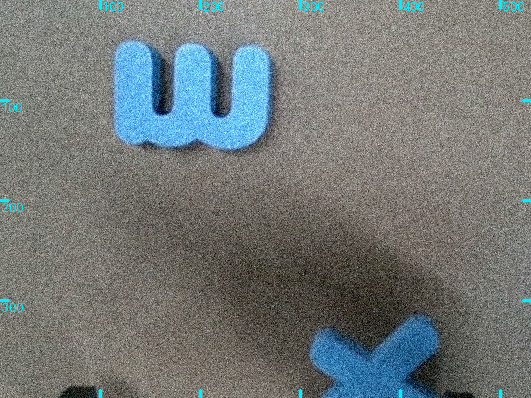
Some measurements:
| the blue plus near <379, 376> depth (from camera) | 14.4 cm |
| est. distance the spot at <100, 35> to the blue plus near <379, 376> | 10.9 cm |
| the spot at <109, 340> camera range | 15.8 cm |
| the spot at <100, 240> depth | 15.4 cm |
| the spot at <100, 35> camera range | 14.6 cm |
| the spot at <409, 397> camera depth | 14.5 cm |
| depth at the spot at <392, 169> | 14.4 cm |
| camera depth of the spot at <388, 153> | 14.3 cm |
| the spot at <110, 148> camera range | 15.0 cm |
